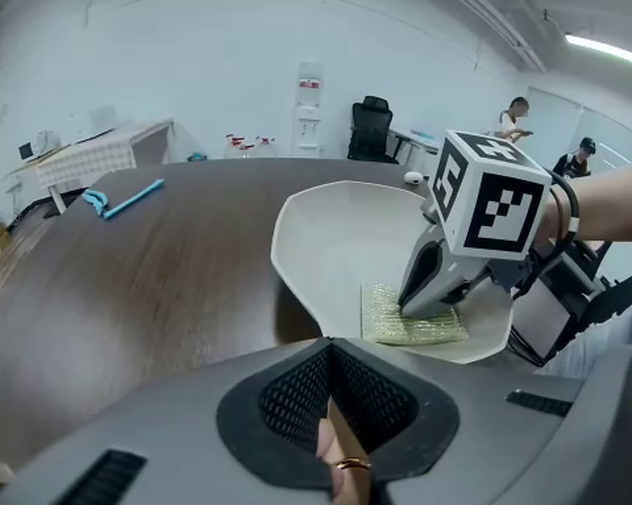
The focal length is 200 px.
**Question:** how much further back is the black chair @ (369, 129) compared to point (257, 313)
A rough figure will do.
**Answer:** 2.0 m

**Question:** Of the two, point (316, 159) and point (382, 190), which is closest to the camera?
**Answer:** point (382, 190)

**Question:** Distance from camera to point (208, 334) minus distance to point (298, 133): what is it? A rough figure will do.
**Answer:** -1.9 m

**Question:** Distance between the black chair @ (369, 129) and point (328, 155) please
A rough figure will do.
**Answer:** 0.7 m

